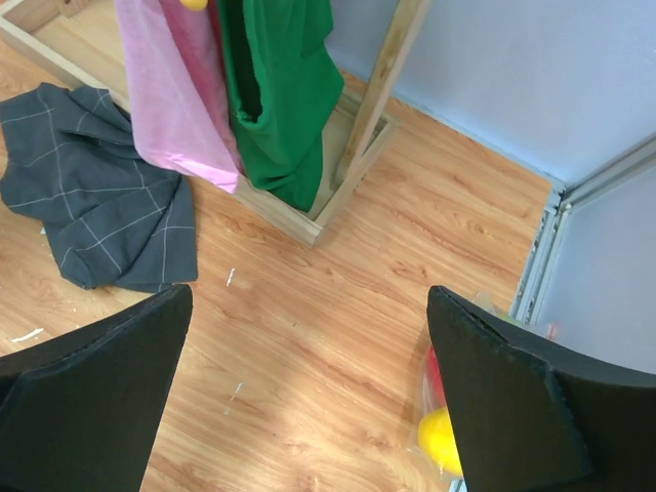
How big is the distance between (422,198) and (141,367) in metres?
0.567

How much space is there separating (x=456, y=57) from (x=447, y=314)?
57.9 centimetres

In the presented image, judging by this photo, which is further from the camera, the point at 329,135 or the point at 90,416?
the point at 329,135

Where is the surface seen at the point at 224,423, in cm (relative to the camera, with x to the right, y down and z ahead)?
(-12.1, 21.8, 47.9)

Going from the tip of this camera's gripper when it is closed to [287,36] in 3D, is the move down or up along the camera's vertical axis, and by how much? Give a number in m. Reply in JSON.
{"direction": "up", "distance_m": 0.181}

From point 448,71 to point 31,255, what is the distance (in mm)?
649

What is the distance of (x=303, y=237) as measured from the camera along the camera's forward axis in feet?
1.797

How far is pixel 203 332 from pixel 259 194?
0.635 feet

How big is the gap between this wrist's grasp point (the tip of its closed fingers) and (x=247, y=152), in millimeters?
317

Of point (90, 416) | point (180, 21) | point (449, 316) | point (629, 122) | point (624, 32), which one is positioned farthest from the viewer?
point (629, 122)

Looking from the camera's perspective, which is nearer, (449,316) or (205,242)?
(449,316)

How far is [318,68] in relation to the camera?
422 mm

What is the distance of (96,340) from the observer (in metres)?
0.091

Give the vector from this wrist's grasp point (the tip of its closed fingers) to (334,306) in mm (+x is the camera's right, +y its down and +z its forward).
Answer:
(20, 68, 400)

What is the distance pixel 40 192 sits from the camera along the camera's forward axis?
0.489 m

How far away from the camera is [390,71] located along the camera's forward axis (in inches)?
14.31

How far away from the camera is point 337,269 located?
56.8cm

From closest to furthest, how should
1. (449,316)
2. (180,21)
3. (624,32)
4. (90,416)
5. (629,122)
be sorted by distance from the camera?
(90,416), (449,316), (180,21), (624,32), (629,122)

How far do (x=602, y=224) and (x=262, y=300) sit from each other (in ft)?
1.678

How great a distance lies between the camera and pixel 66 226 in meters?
0.496

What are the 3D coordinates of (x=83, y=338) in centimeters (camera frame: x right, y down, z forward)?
(-5.6, 2.2, 9.2)

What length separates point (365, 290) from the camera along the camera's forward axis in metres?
0.563

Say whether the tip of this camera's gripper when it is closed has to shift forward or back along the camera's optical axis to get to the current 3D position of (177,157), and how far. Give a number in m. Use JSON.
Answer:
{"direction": "forward", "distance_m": 0.219}

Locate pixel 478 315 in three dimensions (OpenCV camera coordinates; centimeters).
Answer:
(4.3, 2.0, 11.2)

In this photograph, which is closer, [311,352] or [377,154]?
[311,352]

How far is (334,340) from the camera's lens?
1.750ft

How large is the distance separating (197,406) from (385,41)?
0.448 metres
